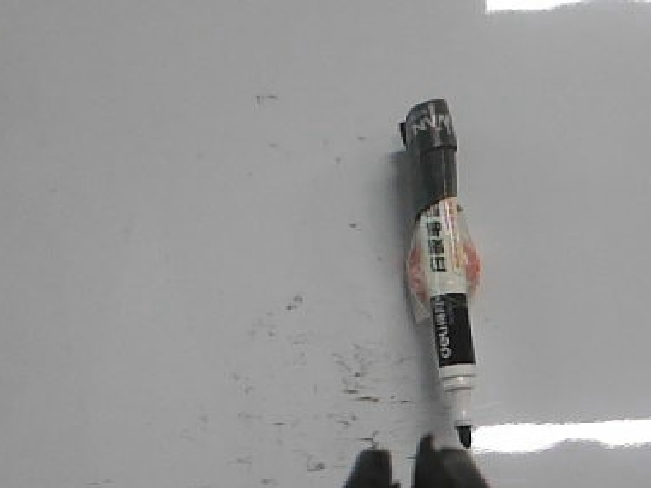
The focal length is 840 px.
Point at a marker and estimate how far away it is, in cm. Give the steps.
Pixel: (444, 266)
Opposite edges: (434, 100), (451, 414)
Size in pixels = sqrt((451 - 434)^2 + (414 - 100)^2) = 314 px
True size ≈ 12.2 cm
Depth = focal length * true size / size in pixels = 840 * 12.2 / 314 = 32.6 cm
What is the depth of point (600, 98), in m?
0.36
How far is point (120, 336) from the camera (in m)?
0.34
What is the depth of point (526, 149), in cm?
35.9
